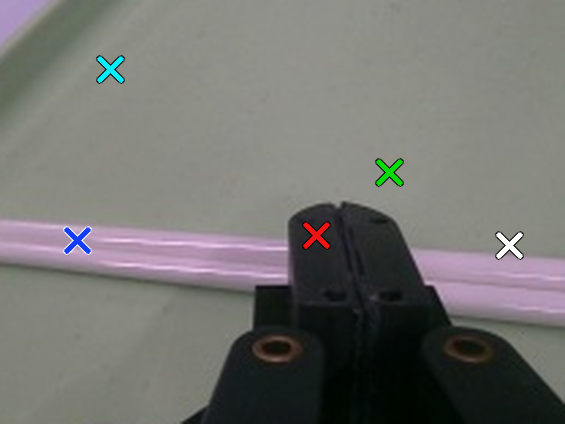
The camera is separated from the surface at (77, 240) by twelve centimetres.
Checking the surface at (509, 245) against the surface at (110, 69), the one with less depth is the surface at (509, 245).
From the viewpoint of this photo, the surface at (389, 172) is thirteen centimetres away.
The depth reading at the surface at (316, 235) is eight centimetres.
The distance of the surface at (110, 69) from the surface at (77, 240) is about five centimetres.
